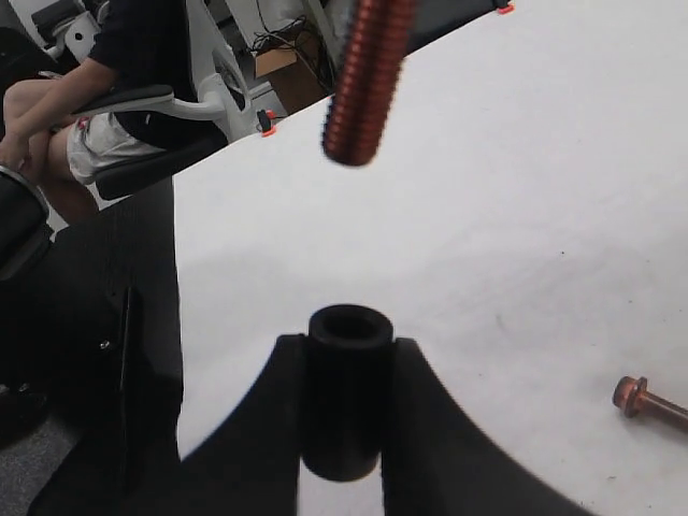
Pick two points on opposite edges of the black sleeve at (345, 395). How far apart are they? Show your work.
Actual size ≈ 3.7 cm
Opposite edges: (339, 482), (352, 304)
Size in the image = √((352 - 339)² + (482 - 304)²) = 178 px
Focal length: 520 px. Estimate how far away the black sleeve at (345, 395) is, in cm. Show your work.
Distance = focal length · actual size / size in the image = 520 · 3.7 / 178 = 10.8 cm
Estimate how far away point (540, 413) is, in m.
0.263
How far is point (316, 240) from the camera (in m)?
0.442
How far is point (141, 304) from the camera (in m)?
0.476
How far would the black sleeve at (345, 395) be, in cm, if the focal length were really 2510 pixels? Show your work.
Distance = focal length · actual size / size in the image = 2510 · 3.7 / 178 = 52.2 cm
